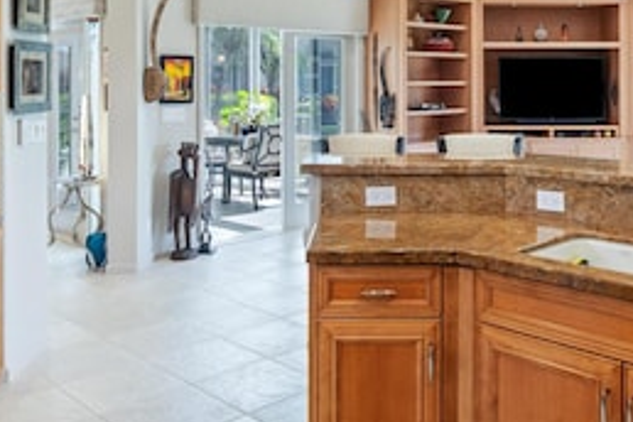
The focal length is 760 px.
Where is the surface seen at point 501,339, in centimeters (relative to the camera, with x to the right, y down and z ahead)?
(55, 37, 227)

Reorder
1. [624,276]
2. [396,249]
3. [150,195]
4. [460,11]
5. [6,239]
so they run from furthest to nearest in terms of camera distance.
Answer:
1. [460,11]
2. [150,195]
3. [6,239]
4. [396,249]
5. [624,276]

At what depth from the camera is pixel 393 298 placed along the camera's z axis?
2.41m

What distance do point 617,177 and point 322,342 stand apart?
3.74 ft

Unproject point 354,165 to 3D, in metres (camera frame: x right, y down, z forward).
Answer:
(0.15, -0.18, 2.94)

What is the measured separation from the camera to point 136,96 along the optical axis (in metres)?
5.98

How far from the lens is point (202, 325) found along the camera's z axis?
189 inches

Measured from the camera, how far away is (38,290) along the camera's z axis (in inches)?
167

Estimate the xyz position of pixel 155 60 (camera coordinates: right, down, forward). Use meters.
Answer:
(-1.26, -1.21, 6.06)

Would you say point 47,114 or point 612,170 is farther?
point 47,114

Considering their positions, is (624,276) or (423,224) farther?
(423,224)

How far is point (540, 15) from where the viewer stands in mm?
8424

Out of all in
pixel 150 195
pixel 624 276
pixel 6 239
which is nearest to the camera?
pixel 624 276

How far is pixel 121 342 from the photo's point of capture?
4.55 meters

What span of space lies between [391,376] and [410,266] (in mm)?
348

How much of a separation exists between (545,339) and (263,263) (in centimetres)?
426

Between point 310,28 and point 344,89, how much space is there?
2.89 ft

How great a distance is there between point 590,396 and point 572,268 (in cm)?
33

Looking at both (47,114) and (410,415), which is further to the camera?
(47,114)

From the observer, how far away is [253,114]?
726 cm

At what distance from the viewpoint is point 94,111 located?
22.8 ft

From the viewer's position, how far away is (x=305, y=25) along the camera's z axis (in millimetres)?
7011

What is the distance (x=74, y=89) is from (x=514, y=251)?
5.82 meters
